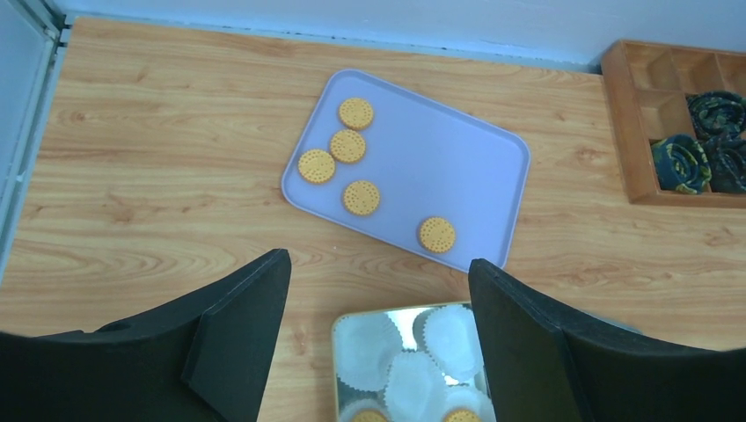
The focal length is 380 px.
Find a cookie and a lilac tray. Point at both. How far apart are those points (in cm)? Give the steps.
Cookie: at (355, 110), depth ≈ 52.5 cm
Lilac tray: at (443, 163), depth ≈ 53.0 cm
Difference in the image plane ≈ 14.2 cm
Depth difference = 53.0 − 52.5 = 0.5 cm
Distance = √(difference in the image plane² + depth difference²) = √(14.2² + 0.5²) = 14.2 cm
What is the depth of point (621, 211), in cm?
55.9
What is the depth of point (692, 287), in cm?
54.2
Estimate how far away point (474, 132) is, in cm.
55.3
